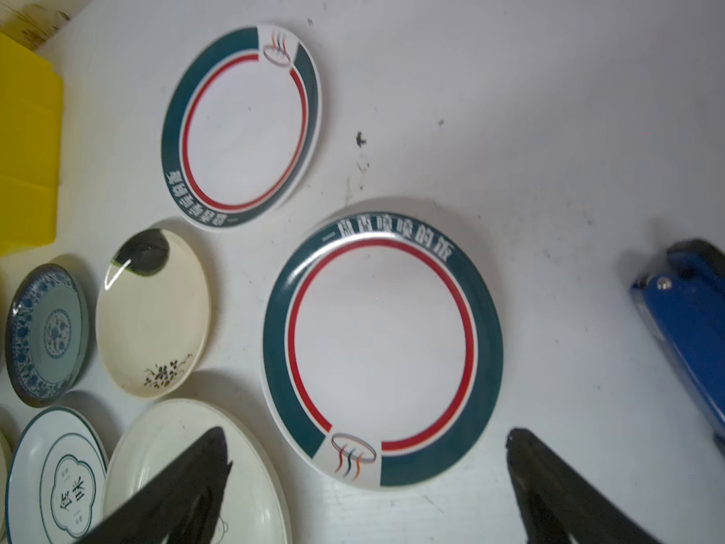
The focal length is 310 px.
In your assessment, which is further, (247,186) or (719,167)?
(247,186)

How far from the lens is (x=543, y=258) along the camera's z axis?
0.20m

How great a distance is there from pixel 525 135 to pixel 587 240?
76mm

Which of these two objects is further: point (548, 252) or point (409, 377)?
point (409, 377)

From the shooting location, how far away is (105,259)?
0.35 metres

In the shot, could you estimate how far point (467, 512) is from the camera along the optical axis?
0.660 ft

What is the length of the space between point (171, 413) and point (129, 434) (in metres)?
0.04

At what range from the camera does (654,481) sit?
169 mm

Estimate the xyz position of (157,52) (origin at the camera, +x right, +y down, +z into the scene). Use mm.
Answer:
(-237, -238, 352)

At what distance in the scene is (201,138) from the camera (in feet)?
1.01

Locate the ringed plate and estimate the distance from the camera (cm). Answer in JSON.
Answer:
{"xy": [383, 348], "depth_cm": 22.9}

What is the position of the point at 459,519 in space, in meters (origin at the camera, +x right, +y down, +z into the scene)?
(0.064, 0.154, 0.202)

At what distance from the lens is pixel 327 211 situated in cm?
25.6

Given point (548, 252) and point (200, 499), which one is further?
point (548, 252)

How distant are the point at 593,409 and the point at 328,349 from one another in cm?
17.8

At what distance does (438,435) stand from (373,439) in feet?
0.16

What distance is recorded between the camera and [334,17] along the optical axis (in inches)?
10.64

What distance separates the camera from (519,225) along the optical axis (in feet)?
0.67
